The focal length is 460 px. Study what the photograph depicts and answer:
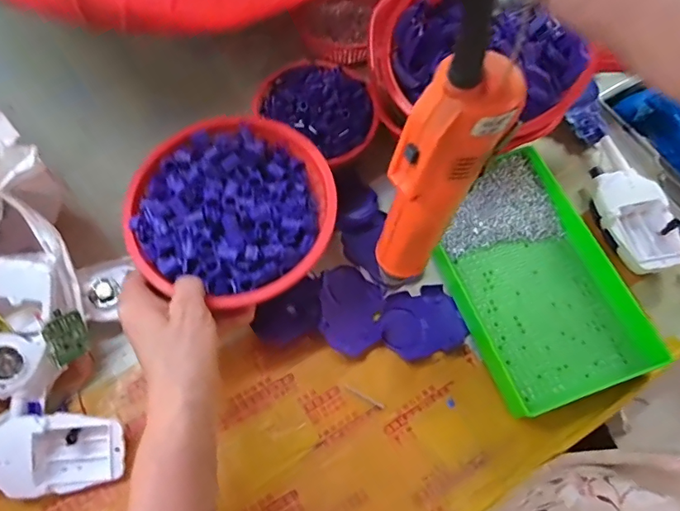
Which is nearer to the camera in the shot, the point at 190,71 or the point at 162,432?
the point at 162,432

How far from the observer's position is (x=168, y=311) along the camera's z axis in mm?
320

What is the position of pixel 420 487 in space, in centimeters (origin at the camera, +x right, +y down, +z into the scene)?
(6.8, 19.7, 40.1)

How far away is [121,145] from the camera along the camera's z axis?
21.12 inches

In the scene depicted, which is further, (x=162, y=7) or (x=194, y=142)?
(x=194, y=142)

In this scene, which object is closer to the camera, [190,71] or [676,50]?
[676,50]

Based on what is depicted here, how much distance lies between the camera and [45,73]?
551 mm

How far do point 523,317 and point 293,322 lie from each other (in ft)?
0.727

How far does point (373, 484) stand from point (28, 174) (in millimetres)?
378

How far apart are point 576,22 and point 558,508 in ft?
0.952

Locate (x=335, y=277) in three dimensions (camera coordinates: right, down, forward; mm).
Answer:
(-6, 22, 458)

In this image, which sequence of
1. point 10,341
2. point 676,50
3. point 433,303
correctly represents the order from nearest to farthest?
point 676,50, point 10,341, point 433,303

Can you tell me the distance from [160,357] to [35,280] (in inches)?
6.01

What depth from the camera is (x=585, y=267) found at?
1.599 ft

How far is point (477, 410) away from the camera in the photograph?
43.3 centimetres

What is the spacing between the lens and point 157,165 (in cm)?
40.9

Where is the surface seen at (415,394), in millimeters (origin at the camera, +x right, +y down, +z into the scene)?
(68, 128, 434)

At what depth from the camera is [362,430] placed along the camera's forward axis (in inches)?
16.41

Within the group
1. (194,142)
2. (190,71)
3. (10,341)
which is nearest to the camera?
(10,341)

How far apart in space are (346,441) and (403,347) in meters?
0.100

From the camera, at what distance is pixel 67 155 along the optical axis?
1.642 ft

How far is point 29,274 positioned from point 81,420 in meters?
0.129

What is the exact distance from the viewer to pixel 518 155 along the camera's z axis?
0.517 meters
